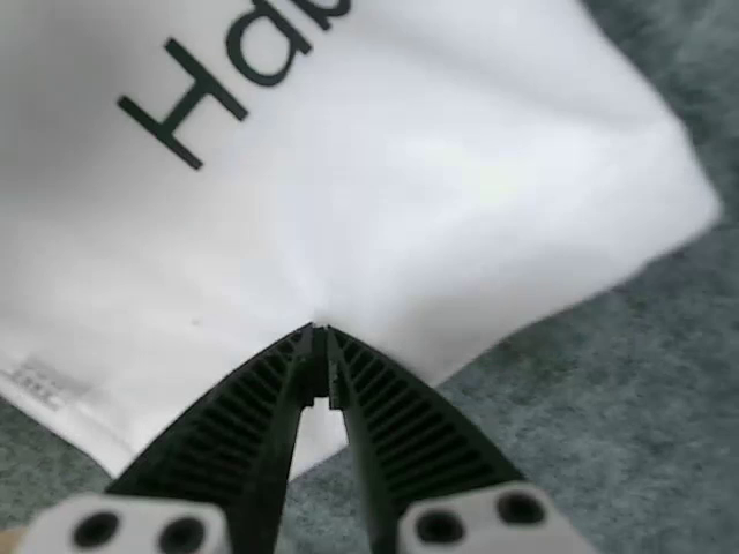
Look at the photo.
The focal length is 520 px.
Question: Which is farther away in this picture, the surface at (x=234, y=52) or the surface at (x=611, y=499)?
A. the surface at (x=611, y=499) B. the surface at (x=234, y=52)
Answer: A. the surface at (x=611, y=499)

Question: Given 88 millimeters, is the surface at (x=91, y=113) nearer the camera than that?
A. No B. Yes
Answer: A. No

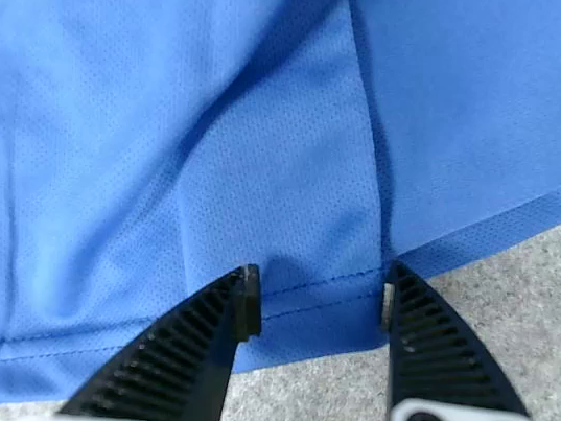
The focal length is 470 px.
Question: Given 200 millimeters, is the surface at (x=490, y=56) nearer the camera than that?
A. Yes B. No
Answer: A. Yes

